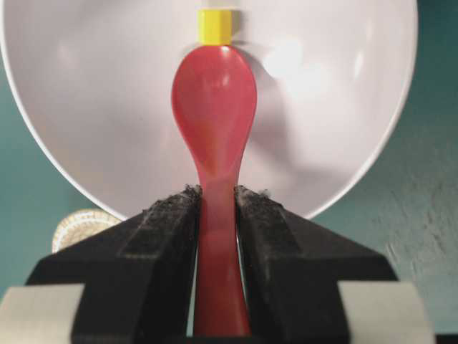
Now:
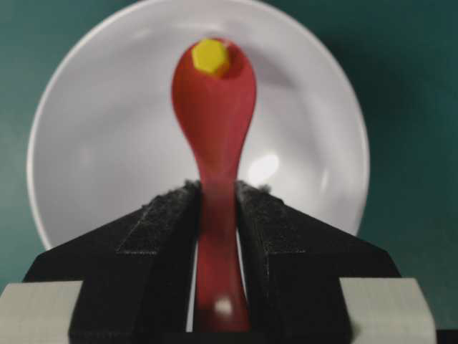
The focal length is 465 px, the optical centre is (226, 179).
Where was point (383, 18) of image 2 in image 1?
out of view
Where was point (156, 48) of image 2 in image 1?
out of view
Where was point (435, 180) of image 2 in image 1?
out of view
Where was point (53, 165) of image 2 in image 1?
[23, 28]
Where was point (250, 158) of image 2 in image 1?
[265, 19]
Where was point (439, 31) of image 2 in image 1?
out of view
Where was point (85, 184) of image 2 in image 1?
[66, 48]
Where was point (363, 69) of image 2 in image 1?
out of view
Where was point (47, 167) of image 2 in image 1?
[16, 31]
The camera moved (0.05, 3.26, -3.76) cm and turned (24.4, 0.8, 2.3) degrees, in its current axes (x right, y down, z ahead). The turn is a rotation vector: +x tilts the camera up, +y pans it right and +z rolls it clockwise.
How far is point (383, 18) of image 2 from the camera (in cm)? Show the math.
Same point in image 1: out of view, so can't triangulate
Depth ~ 26.3 cm
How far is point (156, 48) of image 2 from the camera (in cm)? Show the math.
Same point in image 1: out of view, so can't triangulate
Depth ~ 24.4 cm
